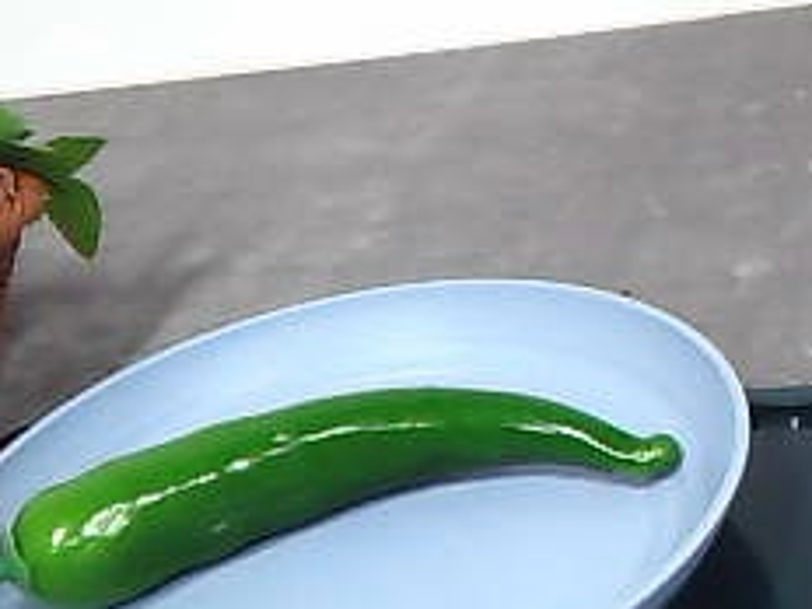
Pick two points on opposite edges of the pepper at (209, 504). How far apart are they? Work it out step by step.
Real size ≈ 14.4 cm
Edges: (2, 554), (594, 413)
Size in the image = √((594 − 2)² + (554 − 413)²) = 609 px
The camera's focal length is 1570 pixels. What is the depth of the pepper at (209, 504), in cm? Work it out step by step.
Distance from the camera = focal length × real size ÷ size in the image = 1570 × 14.4 ÷ 609 = 37.1 cm
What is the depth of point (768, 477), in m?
0.388
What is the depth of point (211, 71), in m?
0.781
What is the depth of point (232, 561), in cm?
38.9
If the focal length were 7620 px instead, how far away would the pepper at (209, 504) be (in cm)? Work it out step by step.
Distance from the camera = focal length × real size ÷ size in the image = 7620 × 14.4 ÷ 609 = 180.2 cm
